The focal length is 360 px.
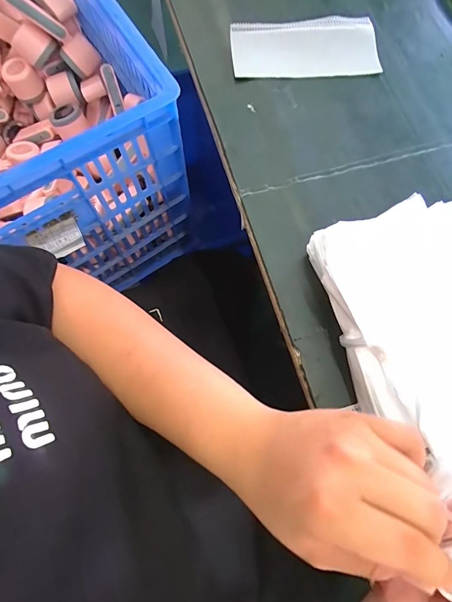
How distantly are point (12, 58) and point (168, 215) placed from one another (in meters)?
0.398

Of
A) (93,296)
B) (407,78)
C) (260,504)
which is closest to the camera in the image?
(260,504)

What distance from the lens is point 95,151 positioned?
449 millimetres

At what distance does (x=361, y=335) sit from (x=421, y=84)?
0.379m

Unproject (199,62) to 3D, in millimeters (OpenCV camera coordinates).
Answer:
(-35, -317, 479)

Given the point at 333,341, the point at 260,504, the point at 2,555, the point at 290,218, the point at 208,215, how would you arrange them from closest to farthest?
the point at 2,555 < the point at 260,504 < the point at 333,341 < the point at 290,218 < the point at 208,215

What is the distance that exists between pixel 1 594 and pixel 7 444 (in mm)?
68

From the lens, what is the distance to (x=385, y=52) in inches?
19.39

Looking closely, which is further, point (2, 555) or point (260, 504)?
point (260, 504)

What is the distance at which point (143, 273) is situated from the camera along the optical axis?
2.570 ft

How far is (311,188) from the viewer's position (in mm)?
432

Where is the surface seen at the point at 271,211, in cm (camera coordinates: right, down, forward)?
(5.4, -10.6, 42.6)

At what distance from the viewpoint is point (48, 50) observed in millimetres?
636

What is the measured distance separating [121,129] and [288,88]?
22.4cm

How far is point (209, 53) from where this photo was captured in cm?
48.4

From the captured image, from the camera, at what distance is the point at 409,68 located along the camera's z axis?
485 mm

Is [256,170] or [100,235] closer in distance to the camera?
[256,170]

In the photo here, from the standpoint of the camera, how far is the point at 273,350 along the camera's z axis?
802 mm

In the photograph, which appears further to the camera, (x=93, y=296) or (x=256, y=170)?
(x=256, y=170)

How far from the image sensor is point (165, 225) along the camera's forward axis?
0.693 meters

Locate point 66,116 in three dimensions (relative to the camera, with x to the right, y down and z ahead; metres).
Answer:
(-0.291, -0.337, 0.658)

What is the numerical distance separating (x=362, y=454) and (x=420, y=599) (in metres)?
0.106

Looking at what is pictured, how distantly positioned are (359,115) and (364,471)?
1.421 ft
